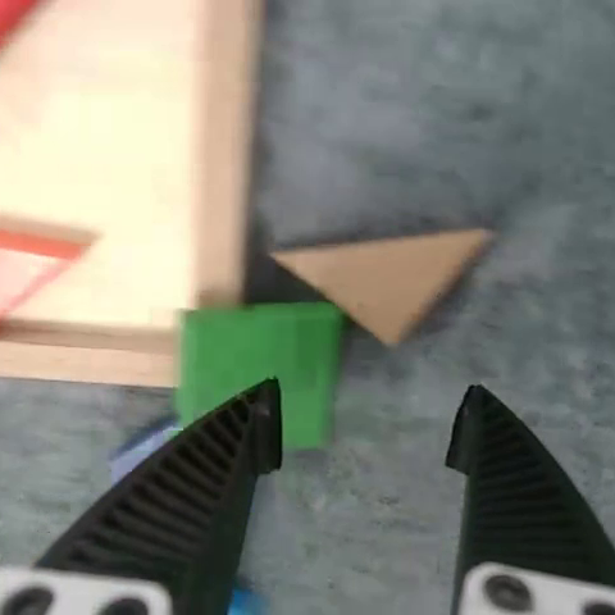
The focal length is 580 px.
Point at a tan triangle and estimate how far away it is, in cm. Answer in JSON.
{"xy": [386, 274], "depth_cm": 13.7}
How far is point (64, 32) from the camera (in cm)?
11.9
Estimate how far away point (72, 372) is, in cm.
14.5
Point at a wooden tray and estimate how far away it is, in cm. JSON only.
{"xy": [226, 154], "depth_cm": 12.7}
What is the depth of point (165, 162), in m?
0.13
